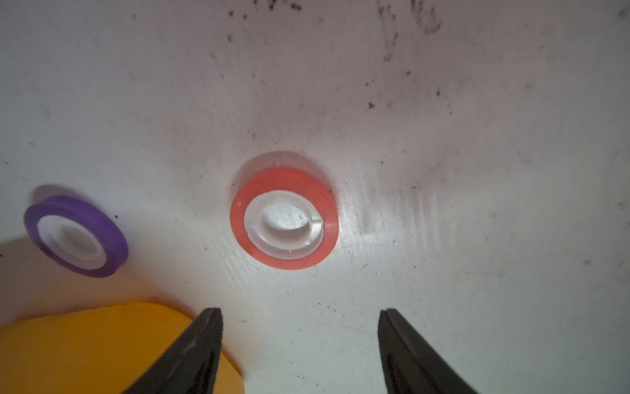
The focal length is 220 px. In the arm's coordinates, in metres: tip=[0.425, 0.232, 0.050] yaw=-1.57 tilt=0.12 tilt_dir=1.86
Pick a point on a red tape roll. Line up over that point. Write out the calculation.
Red tape roll: at (281, 178)
Where the gripper would land: (314, 264)
Error right in the picture ≈ -0.017 m
Error up in the picture ≈ 0.048 m
Picture right, in the arm's axes = (cos(yaw), sin(yaw)) = (cos(-1.57), sin(-1.57)) = (0.001, -1.000)
Picture up, in the arm's axes = (-sin(yaw), cos(yaw)) = (1.000, 0.001)
Move = error right × picture right + error up × picture up = -0.017 × (0.001, -1.000) + 0.048 × (1.000, 0.001) = (0.048, 0.017) m
Target = tip + move = (0.425, 0.232) + (0.048, 0.017) = (0.473, 0.249) m
Distance to move = √(0.048² + 0.017²) = 0.051 m
Already lined up (within 0.02 m)? 0.051 ≥ 0.02, so no
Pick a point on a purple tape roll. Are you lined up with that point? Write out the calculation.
Purple tape roll: at (71, 230)
Where the gripper would land: (314, 264)
Error right in the picture ≈ -0.154 m
Error up in the picture ≈ 0.006 m
Picture right, in the arm's axes = (cos(yaw), sin(yaw)) = (cos(-1.57), sin(-1.57)) = (0.001, -1.000)
Picture up, in the arm's axes = (-sin(yaw), cos(yaw)) = (1.000, 0.001)
Move = error right × picture right + error up × picture up = -0.154 × (0.001, -1.000) + 0.006 × (1.000, 0.001) = (0.006, 0.154) m
Target = tip + move = (0.425, 0.232) + (0.006, 0.154) = (0.431, 0.386) m
Distance to move = √(0.006² + 0.154²) = 0.154 m
Lined up (within 0.02 m)? 0.154 ≥ 0.02, so no
